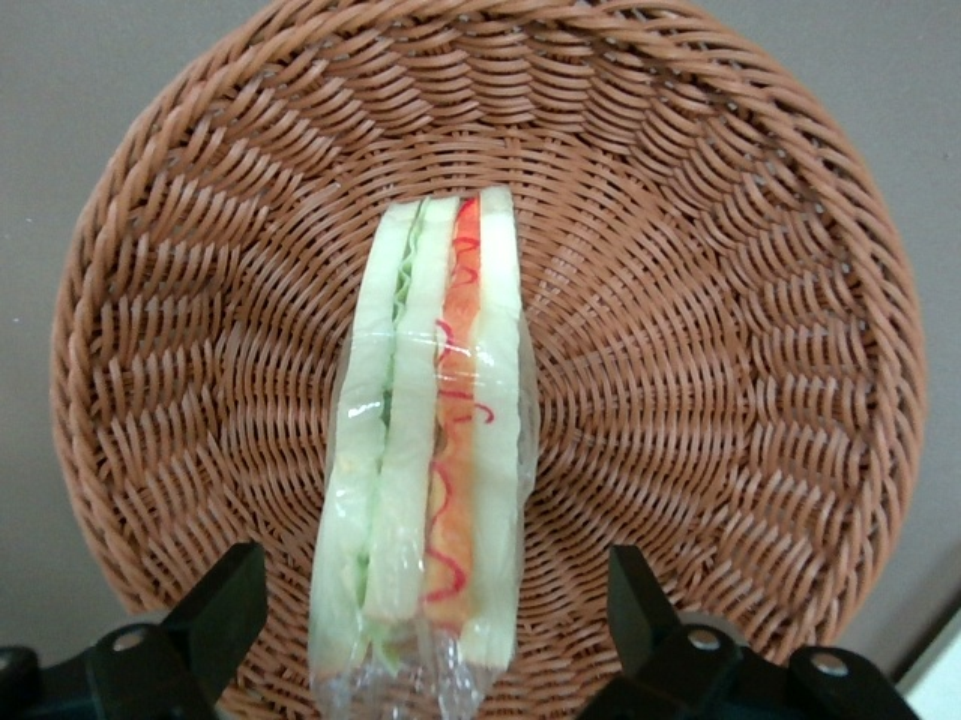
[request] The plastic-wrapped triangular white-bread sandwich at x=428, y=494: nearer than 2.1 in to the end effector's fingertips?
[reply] yes
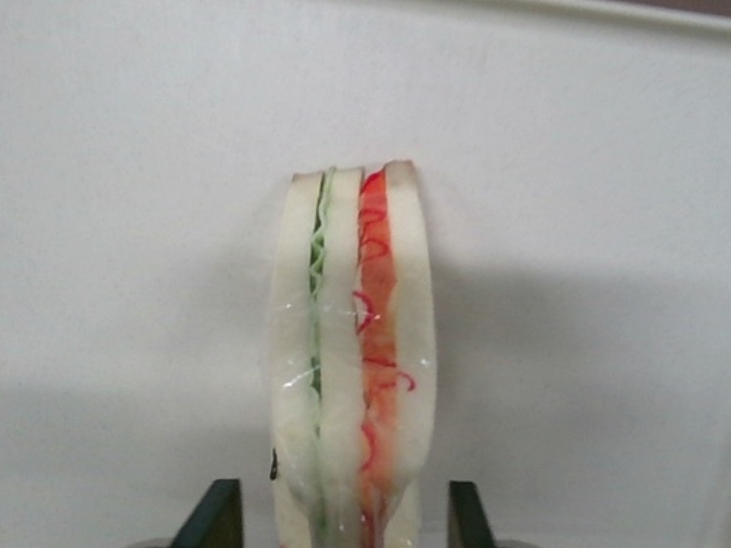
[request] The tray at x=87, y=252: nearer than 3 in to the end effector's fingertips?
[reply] no
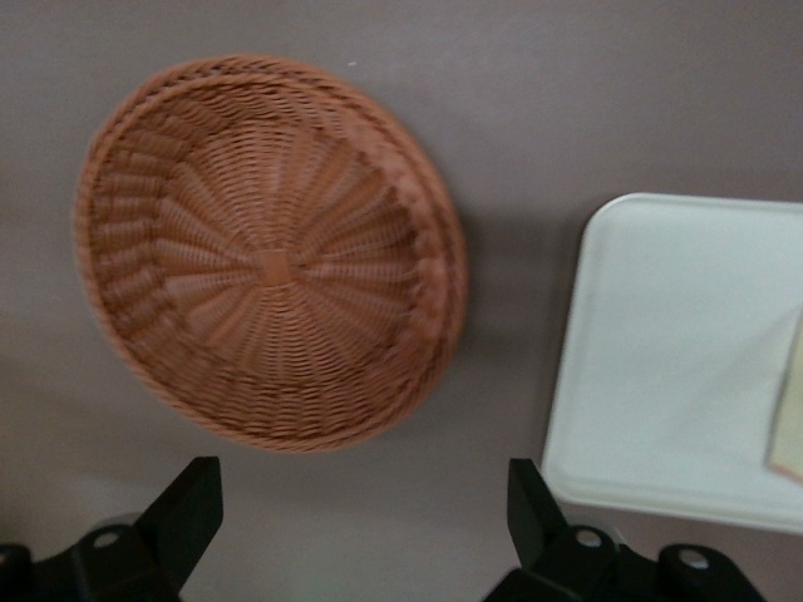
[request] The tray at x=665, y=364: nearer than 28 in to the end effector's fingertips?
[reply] yes
